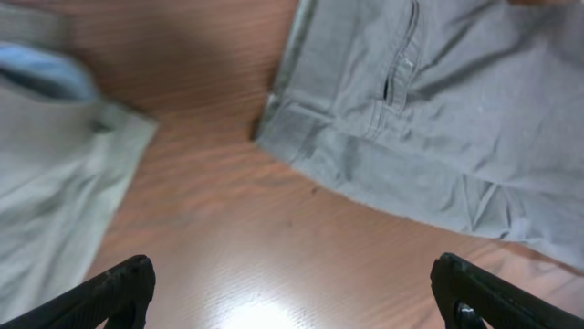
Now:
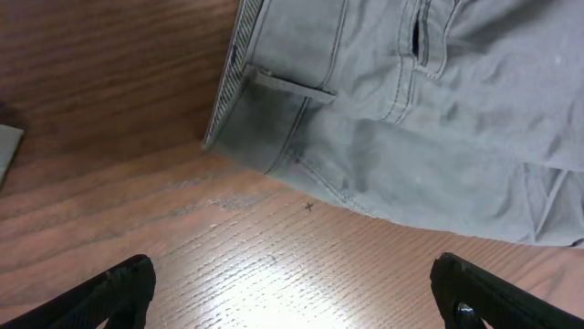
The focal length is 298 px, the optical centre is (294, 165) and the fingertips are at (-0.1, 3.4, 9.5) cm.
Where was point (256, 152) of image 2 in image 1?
[285, 150]
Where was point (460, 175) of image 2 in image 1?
[416, 178]
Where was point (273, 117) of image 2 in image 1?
[297, 129]
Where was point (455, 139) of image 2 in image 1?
[410, 152]
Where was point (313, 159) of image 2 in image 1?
[318, 157]
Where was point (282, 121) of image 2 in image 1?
[302, 132]
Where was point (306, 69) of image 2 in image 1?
[318, 102]
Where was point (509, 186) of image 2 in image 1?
[452, 190]
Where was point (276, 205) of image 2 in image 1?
[292, 188]
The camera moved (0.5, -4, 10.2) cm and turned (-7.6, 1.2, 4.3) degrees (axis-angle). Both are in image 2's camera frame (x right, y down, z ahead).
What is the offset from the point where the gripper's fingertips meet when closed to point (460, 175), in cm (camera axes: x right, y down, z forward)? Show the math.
Same point in image 1: (416, 178)
Lens distortion: small
Corrected for the turn = (416, 178) rotated by (7.6, -1.2, -4.3) degrees = (409, 130)
Shift in x = 409 - 460 = -51 px
Pixels from centre = 409 - 294 = 115 px
Depth = (focal length · move right - pixels from centre · move ahead) / shift = (298 · 0.5 - 115 · 10.2) / (-51) = (149 - 1173) / (-51) = -1024 / (-51) = 20.1 cm
Right of the camera = (x - centre x) · depth / focal length = (460 - 294) · 20.1 / 298 = 11.2 cm
Down from the camera = (y - centre y) · depth / focal length = (175 - 165) · 20.1 / 298 = 0.7 cm
From the fingertips = (right, down, depth) - fingertips = (11.2, 0.7, 20.1) - (-0.1, 3.4, 9.5) = (11.3, -2.7, 10.6) cm
Would the fingertips close on that exact spot? no
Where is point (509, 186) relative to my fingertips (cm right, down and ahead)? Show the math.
Same point in image 1: (452, 190)
Lens distortion: small
Corrected for the turn = (452, 190) rotated by (7.6, -1.2, -4.3) degrees = (444, 139)
Shift in x = 444 - 509 = -65 px
Pixels from centre = 444 - 294 = 150 px
Depth = (focal length · move right - pixels from centre · move ahead) / shift = (298 · 0.5 - 150 · 10.2) / (-65) = (149 - 1530) / (-65) = -1381 / (-65) = 21.2 cm
Right of the camera ≈ 15.5 cm
Down from the camera ≈ 1.6 cm
From the fingertips = (right, down, depth) - fingertips = (15.5, 1.6, 21.2) - (-0.1, 3.4, 9.5) = (15.6, -1.8, 11.7) cm
Would the fingertips close on that exact spot? no
